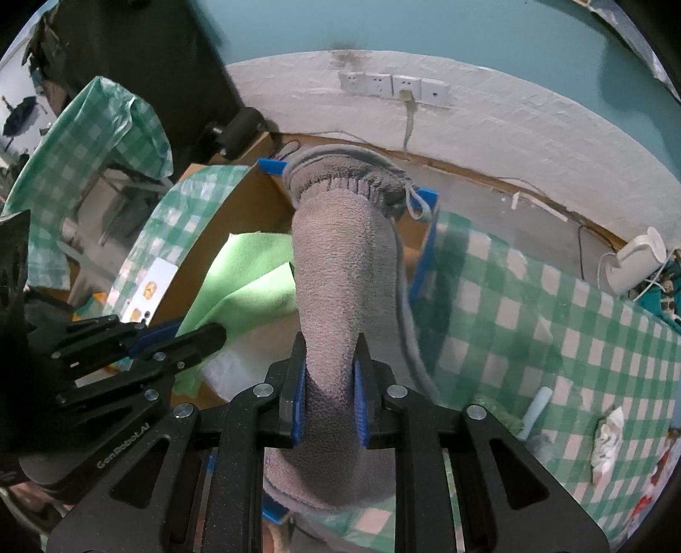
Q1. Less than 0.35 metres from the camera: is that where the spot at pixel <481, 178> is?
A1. no

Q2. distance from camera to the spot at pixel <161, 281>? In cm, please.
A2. 39.7

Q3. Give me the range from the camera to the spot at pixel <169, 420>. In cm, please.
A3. 5.8

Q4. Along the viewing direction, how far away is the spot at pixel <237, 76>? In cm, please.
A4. 77.6

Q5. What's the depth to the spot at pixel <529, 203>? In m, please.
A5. 0.673

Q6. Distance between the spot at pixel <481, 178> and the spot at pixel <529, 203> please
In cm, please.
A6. 19.3

